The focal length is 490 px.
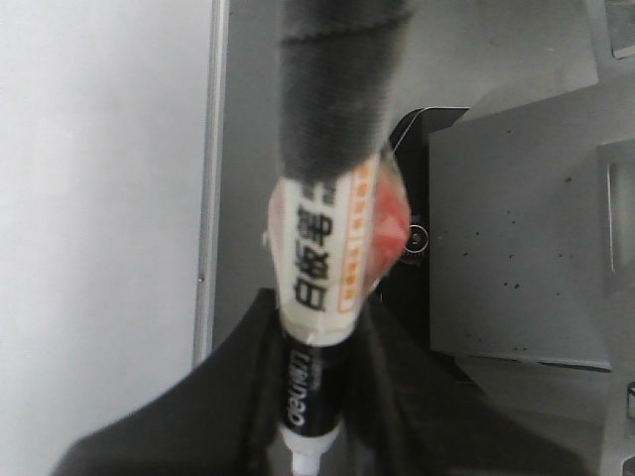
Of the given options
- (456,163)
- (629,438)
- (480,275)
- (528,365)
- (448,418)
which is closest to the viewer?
(448,418)

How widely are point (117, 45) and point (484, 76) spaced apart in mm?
994

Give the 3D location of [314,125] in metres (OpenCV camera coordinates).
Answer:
(-0.001, -0.014, 0.073)

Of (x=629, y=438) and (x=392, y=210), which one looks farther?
(x=629, y=438)

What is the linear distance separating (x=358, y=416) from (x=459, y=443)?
0.034m

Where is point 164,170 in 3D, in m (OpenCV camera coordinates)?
(-0.104, -0.031, 0.328)

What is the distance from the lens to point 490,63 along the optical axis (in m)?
1.132

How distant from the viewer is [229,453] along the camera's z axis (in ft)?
0.183

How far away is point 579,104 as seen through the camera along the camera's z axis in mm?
547

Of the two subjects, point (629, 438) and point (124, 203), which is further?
point (629, 438)

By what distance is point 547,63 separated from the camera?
113.3 cm

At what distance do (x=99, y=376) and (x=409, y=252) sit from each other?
0.650 meters

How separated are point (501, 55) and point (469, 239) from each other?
0.615m

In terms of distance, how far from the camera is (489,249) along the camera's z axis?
0.675m

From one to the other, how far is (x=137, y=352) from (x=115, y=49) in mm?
188

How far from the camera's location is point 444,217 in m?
0.799

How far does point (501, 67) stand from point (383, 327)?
1169 mm

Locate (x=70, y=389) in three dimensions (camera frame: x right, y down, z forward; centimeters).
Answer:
(-13.7, 9.6, 27.2)

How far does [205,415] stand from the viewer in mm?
67

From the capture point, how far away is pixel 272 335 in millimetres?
99

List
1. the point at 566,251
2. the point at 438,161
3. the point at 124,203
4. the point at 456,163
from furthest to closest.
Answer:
the point at 438,161 > the point at 456,163 > the point at 566,251 > the point at 124,203

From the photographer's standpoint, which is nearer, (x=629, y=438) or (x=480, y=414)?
(x=480, y=414)

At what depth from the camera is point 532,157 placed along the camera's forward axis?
1.999 feet
